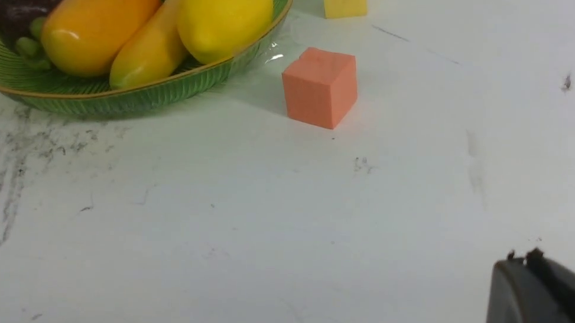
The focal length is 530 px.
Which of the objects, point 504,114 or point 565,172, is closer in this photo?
point 565,172

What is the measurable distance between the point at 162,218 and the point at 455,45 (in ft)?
0.803

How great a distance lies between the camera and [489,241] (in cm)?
26.2

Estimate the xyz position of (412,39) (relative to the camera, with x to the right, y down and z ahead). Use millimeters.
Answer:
(95, -93, 406)

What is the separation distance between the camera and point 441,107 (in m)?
0.343

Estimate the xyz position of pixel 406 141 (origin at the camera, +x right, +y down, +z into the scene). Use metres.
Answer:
(0.072, -0.012, 0.324)

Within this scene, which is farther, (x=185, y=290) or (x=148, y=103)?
(x=148, y=103)

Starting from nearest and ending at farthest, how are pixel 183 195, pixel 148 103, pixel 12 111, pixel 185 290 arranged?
1. pixel 185 290
2. pixel 183 195
3. pixel 148 103
4. pixel 12 111

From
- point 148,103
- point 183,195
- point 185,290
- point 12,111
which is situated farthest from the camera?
point 12,111

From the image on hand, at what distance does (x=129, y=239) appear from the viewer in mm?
297

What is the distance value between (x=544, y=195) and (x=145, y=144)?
243 millimetres

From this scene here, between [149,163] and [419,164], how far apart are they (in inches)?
6.58

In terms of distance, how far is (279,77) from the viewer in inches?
15.50

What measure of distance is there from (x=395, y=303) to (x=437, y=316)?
0.063 ft

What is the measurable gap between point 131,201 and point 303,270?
0.116 m

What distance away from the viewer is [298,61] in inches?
13.49

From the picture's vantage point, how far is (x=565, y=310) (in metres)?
0.087

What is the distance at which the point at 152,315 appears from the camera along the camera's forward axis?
0.259 metres

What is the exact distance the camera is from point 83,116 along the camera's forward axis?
38.8 centimetres

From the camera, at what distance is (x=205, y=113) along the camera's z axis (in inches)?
14.63

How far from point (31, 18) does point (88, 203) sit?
0.168 metres

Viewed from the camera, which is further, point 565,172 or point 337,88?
point 337,88

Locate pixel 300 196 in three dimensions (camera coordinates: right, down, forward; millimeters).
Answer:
(7, 20, 302)
